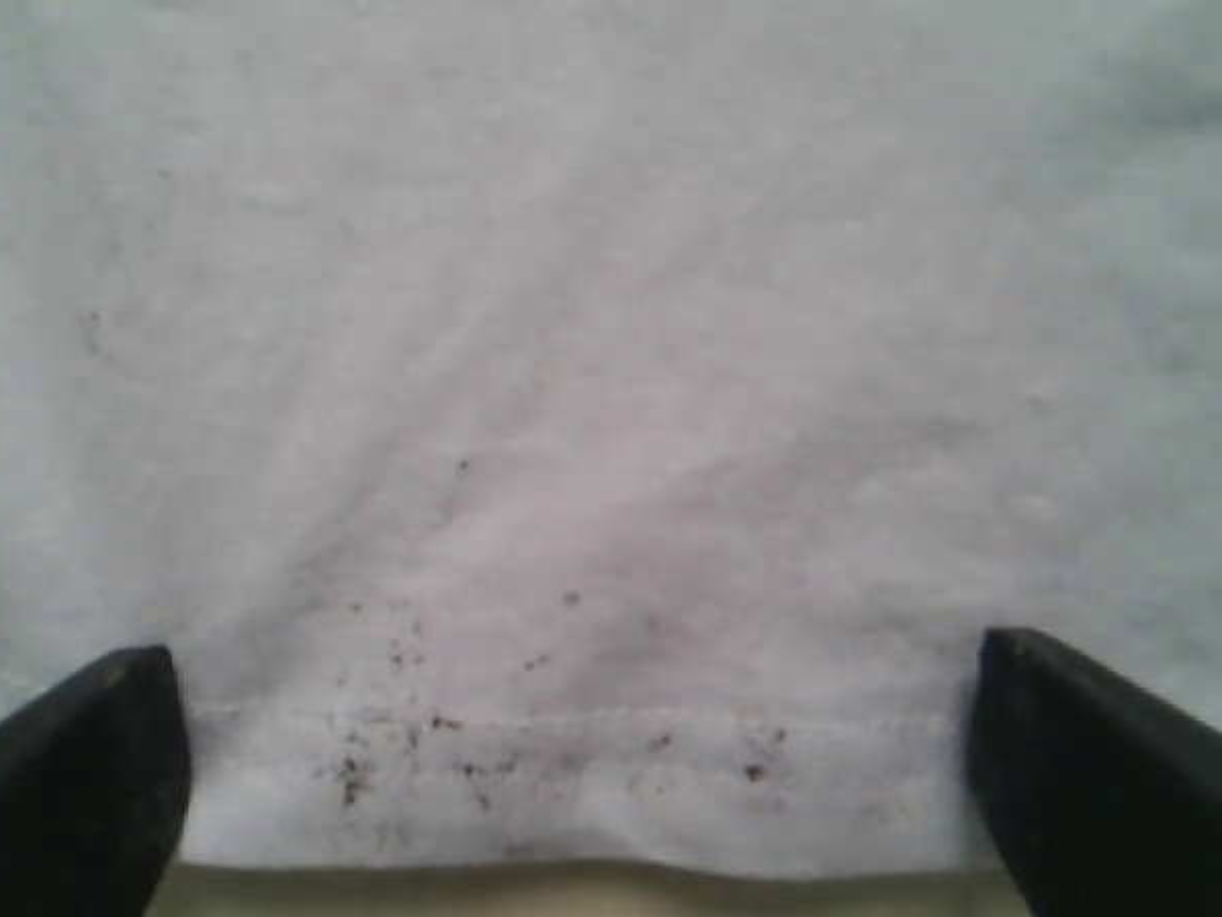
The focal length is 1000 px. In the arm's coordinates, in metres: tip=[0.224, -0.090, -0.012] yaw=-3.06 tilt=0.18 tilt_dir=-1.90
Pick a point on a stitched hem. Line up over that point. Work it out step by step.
Stitched hem: at (586, 789)
Spot straight below the gripper: (576, 712)
Gap right in the picture ≈ 0.001 m
Gap up in the picture ≈ -0.009 m
Picture right, in the arm's axes = (cos(yaw), sin(yaw)) = (cos(-3.06), sin(-3.06)) = (-0.997, -0.082)
Picture up, in the arm's axes = (-sin(yaw), cos(yaw)) = (0.082, -0.997)
Move = gap right × picture right + gap up × picture up = 0.001 × (-0.997, -0.082) + (-0.009) × (0.082, -0.997) = (-0.002, 0.009) m
Target = tip + move = (0.224, -0.090) + (-0.002, 0.009) = (0.222, -0.081) m
Length of the move = √((-0.002)² + 0.009²) = 0.009 m
Lined up before moving (within 0.02 m)? 0.009 < 0.02, so yes
